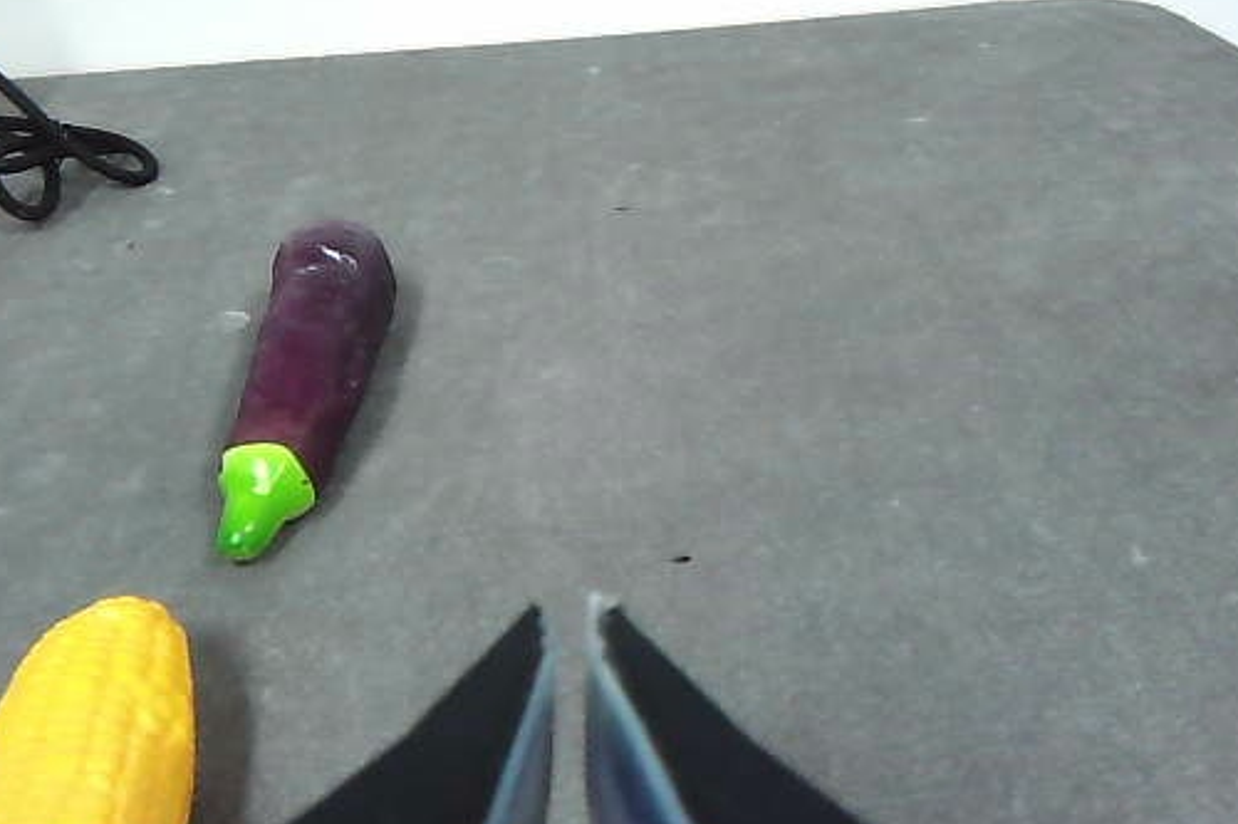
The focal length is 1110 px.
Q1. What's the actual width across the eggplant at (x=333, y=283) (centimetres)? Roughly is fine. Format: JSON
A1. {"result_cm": 4}

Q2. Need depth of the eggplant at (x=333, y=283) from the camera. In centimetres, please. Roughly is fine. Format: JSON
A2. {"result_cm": 38}

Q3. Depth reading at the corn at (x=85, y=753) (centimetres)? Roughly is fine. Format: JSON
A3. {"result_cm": 22}

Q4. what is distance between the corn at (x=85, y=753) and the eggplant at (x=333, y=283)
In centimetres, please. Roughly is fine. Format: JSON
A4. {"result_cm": 20}

